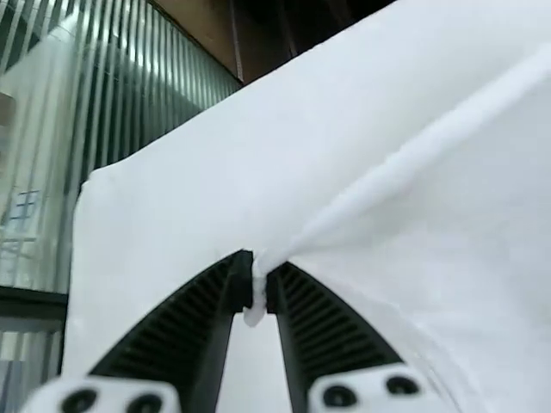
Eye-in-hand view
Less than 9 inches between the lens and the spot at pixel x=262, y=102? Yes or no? No.
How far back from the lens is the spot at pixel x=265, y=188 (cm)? I'd estimate 42.9 centimeters.
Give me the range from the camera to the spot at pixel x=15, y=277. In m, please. About 0.625 meters.
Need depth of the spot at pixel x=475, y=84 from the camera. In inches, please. Roughly 13.1 inches from the viewpoint.
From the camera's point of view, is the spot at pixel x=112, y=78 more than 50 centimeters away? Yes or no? Yes.
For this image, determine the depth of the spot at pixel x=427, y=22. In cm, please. Around 38.3 centimeters.
